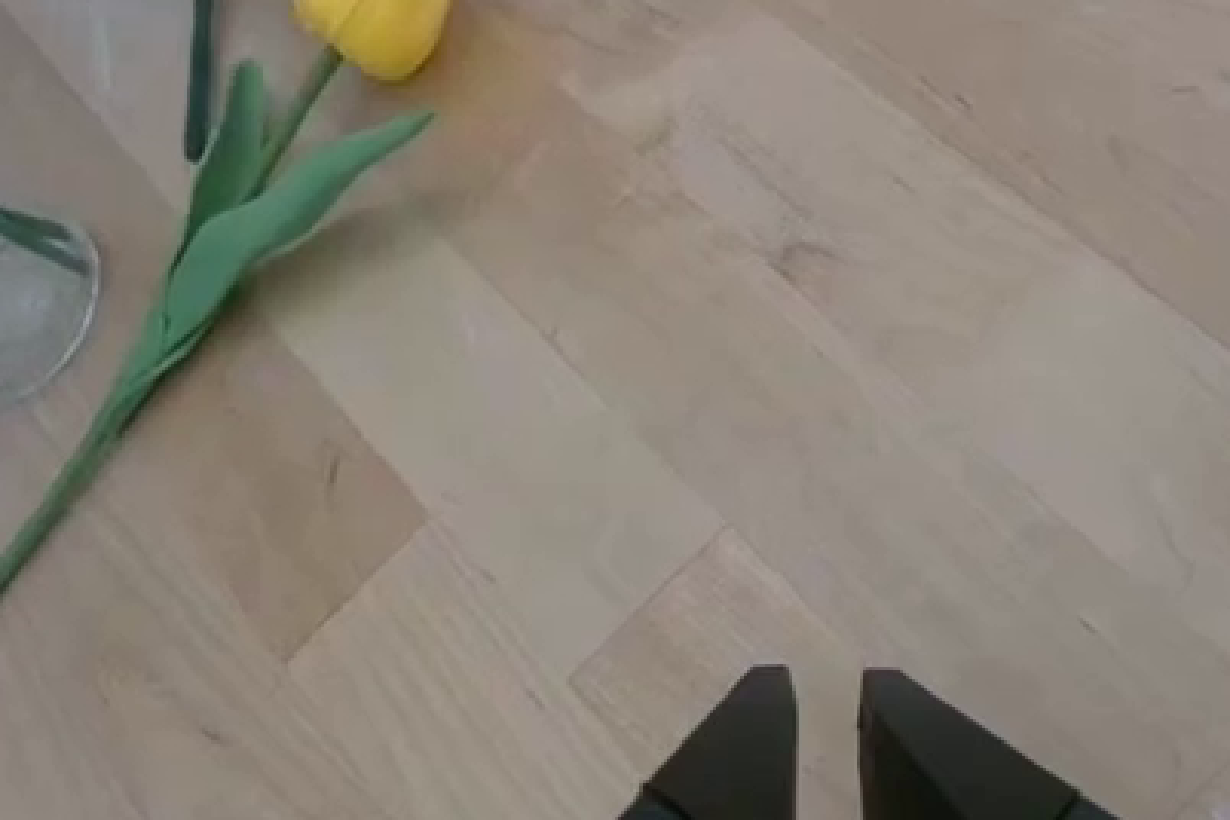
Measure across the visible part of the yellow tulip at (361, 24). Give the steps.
Real size ≈ 3.3 cm
Edges: (304, 24), (442, 24)
Size in pixels = 442 − 304 = 138 px
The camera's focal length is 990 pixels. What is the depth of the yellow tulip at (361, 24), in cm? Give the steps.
Distance from the camera = focal length × real size ÷ size in pixels = 990 × 3.3 ÷ 138 = 23.7 cm
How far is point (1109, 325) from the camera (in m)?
0.20
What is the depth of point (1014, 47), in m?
0.22
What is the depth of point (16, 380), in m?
0.27
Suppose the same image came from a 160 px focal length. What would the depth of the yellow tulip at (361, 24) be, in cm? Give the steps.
Distance from the camera = focal length × real size ÷ size in pixels = 160 × 3.3 ÷ 138 = 3.8 cm
